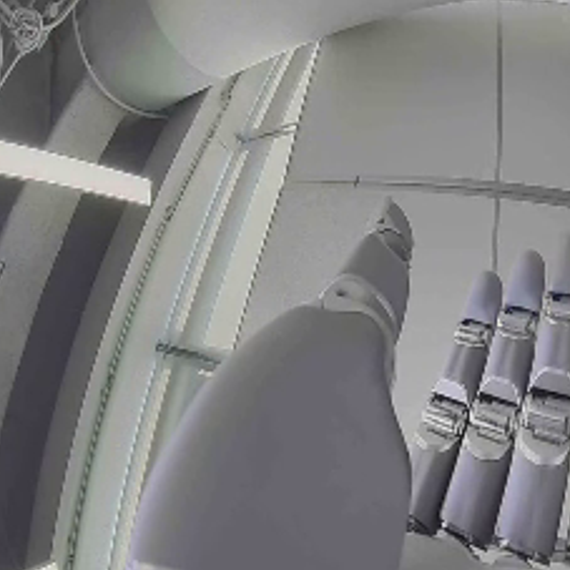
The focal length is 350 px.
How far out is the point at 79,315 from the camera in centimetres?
179.1

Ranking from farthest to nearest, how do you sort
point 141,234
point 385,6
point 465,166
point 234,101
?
point 234,101
point 141,234
point 385,6
point 465,166

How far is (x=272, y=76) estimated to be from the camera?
2371mm

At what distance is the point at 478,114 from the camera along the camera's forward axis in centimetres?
107.9

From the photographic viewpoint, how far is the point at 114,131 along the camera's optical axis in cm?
212.3

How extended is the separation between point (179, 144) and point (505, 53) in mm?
1732

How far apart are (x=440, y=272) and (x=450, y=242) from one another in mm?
90

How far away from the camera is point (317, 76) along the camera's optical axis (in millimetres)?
1602

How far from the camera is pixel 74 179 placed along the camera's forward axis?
1.392 metres

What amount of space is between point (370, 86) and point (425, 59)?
0.265 metres

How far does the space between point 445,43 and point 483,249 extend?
88.3 centimetres

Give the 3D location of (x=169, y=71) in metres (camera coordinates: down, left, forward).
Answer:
(-0.953, 0.677, 1.793)

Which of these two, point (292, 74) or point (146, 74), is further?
point (292, 74)

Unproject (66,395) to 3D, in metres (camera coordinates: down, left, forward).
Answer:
(0.424, 1.189, 1.634)

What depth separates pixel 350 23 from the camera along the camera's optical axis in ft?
4.536

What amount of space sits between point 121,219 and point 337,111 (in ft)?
4.337

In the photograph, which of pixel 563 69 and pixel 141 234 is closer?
pixel 563 69

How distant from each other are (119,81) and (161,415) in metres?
1.583

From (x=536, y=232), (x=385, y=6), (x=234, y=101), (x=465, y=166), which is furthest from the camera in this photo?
(x=234, y=101)

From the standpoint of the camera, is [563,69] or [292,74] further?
[292,74]

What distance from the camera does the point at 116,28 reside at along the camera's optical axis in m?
1.617

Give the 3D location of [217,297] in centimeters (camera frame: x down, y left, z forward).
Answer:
(5.0, 36.6, 185.0)

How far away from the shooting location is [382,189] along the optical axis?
1.157 meters
